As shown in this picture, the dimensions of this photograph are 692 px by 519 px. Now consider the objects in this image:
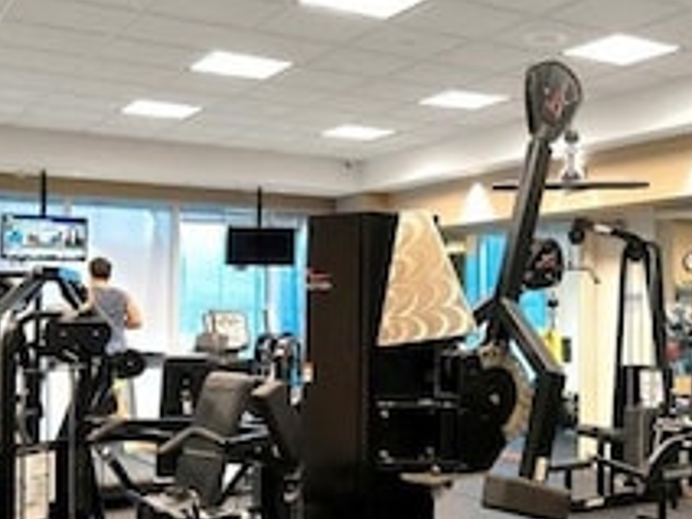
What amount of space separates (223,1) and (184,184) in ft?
18.5

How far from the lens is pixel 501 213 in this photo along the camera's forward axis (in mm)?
10496

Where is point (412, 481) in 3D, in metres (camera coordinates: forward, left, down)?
(2.85, -0.20, 0.64)

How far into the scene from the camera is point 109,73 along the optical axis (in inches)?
329

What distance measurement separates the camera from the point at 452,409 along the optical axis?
286cm

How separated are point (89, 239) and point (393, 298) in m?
9.31

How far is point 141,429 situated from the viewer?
4899mm

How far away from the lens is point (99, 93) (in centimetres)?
906

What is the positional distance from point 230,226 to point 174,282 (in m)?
1.06

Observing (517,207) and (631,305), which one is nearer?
(517,207)

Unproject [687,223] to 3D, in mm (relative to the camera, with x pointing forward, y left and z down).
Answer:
(9980, -3462, -362)

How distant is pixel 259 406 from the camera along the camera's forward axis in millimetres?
4358

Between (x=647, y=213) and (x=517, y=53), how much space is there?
2.92 metres

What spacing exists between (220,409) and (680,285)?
6.72 metres

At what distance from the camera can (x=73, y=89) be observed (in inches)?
352

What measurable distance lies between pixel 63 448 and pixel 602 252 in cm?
761

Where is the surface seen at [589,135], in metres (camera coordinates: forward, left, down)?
(8.80, -2.14, -1.06)

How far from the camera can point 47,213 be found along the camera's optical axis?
11451mm

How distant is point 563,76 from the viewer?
3053 mm
